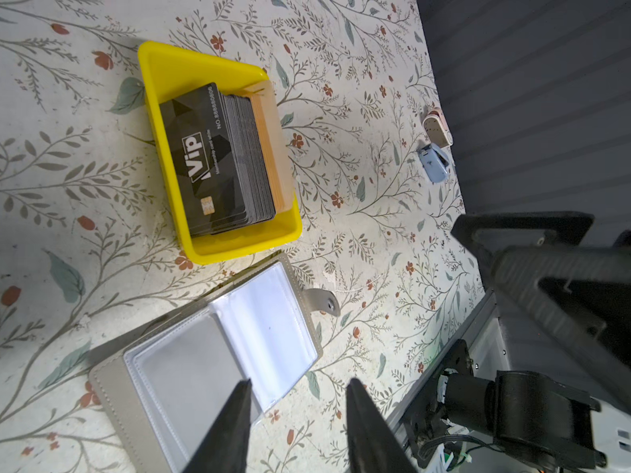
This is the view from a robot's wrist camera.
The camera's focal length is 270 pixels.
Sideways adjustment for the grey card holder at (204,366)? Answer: 6.3 centimetres left.
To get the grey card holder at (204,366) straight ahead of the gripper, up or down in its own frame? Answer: Down.
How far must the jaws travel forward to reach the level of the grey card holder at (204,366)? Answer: Around 7.1 centimetres.
